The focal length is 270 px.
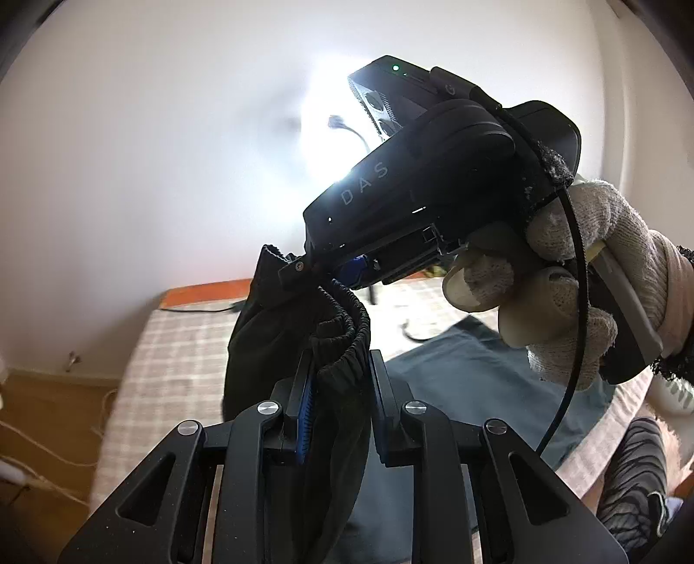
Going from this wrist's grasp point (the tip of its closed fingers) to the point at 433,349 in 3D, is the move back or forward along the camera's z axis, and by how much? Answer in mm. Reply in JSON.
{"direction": "forward", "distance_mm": 297}

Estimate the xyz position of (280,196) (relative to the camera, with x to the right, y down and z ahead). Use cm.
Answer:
(-13.4, -19.3, 54.5)

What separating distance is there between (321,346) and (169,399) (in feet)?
1.17

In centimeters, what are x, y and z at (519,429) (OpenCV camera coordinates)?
(25.0, 20.3, 27.7)

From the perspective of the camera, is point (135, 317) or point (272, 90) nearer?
point (272, 90)

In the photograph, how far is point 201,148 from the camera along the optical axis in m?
0.45

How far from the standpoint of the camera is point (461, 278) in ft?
0.34

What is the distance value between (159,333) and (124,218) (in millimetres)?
283

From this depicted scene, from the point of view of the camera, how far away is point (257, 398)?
13.4cm

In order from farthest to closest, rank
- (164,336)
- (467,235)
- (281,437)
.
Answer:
(164,336)
(467,235)
(281,437)

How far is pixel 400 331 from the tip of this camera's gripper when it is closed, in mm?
389

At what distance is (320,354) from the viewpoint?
114 mm

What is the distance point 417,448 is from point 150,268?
67.3 cm

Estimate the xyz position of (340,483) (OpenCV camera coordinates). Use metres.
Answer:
(-0.001, 0.100, 0.109)

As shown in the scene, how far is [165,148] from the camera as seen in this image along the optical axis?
0.42 m

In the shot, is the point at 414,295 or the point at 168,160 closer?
the point at 168,160

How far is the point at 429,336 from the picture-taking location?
486 mm

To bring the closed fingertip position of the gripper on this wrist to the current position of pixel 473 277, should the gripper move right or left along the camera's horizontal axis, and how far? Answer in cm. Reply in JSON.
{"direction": "right", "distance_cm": 5.2}

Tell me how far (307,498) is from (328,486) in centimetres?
1.3

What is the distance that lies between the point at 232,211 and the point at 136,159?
0.27m

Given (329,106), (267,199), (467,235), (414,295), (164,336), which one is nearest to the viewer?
(467,235)

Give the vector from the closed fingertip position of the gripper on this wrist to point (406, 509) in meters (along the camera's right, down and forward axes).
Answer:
(0.067, 0.201, 0.074)

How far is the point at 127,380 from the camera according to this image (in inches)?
13.13

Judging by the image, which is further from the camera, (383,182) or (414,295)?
(414,295)

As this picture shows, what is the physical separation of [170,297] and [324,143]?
507 millimetres

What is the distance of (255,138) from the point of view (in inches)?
18.51

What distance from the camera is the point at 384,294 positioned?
0.62 m
